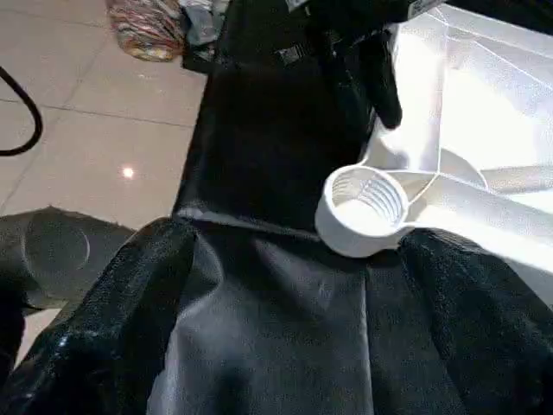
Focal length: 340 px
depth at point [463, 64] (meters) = 0.36
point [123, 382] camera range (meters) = 0.06
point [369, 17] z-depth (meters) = 0.21
